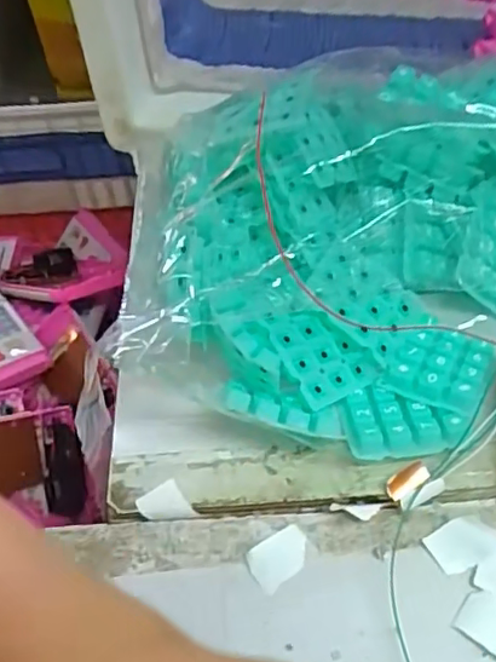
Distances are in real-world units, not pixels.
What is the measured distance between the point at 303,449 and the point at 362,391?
4.1cm

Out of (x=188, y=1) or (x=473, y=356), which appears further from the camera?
(x=188, y=1)

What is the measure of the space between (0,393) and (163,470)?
1.609 ft

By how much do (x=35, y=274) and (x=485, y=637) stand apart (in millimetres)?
795

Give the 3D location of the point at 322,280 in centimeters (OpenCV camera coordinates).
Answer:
(3.9, -2.6, 35.1)

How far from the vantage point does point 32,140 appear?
0.999 m

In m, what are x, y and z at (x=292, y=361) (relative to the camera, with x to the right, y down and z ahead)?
(0.021, 0.015, 0.317)

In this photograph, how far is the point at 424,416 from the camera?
31.6cm

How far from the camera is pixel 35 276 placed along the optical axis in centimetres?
93.5

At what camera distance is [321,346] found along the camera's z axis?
0.329m

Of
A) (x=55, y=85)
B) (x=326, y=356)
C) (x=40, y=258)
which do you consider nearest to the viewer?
(x=326, y=356)

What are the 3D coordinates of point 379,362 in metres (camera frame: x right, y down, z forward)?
(0.065, 0.016, 0.335)

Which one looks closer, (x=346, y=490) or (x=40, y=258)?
(x=346, y=490)

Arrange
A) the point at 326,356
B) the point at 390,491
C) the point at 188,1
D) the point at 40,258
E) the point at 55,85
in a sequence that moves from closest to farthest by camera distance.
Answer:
1. the point at 390,491
2. the point at 326,356
3. the point at 188,1
4. the point at 40,258
5. the point at 55,85

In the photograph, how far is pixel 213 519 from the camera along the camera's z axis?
31.0 cm

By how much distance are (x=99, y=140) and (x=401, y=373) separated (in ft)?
2.568

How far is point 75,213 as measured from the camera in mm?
1050

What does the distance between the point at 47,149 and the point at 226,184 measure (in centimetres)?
72.3

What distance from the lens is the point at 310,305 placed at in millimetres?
331

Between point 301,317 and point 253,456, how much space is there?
0.233ft

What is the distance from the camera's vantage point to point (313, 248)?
35.5 centimetres

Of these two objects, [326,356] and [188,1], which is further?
[188,1]

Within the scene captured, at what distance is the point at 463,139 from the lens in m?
0.346
